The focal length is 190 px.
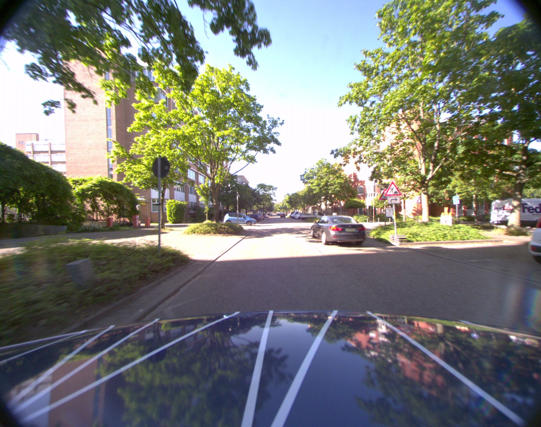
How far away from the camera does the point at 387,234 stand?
406 inches

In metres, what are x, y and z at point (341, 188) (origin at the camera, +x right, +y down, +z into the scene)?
(10.36, -4.03, 28.16)

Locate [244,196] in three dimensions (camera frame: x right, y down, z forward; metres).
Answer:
(-4.89, -3.48, 34.90)

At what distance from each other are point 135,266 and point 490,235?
53.7 feet

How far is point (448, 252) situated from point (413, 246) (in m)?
1.23

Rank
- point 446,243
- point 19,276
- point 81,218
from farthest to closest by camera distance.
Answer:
point 81,218 > point 446,243 > point 19,276

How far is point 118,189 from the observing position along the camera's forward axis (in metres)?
20.7

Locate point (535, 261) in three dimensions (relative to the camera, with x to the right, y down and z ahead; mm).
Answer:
(7011, 1223, 5037)

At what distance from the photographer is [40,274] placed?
13.0ft

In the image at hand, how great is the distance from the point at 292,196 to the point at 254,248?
65229 mm

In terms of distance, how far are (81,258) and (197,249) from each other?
4.46 m

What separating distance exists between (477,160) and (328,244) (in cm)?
1087

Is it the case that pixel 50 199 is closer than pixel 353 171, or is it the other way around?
pixel 50 199

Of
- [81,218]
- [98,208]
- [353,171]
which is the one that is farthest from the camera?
[353,171]

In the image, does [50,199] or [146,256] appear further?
[50,199]

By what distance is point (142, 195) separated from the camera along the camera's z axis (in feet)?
96.9

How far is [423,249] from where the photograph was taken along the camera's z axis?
26.7ft

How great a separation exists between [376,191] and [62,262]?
45.1 m

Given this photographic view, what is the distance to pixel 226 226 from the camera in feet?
45.6

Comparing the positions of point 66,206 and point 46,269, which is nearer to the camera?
point 46,269

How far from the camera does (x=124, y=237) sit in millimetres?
12114

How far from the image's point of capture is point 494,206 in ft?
57.9

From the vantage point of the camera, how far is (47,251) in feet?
15.7
